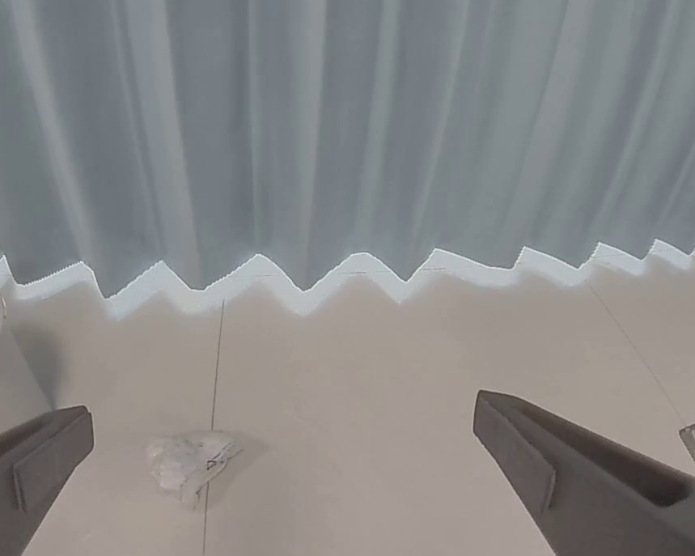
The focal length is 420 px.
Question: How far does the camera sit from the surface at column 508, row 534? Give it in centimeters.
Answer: 51.7 centimeters

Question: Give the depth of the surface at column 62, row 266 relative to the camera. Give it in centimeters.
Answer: 75.7 centimeters

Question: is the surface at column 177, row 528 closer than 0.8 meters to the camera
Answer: yes

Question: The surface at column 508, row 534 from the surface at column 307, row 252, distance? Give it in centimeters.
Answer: 52.9 centimeters

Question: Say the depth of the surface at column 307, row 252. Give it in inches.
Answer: 28.5 inches

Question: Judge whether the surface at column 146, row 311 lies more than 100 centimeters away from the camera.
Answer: no

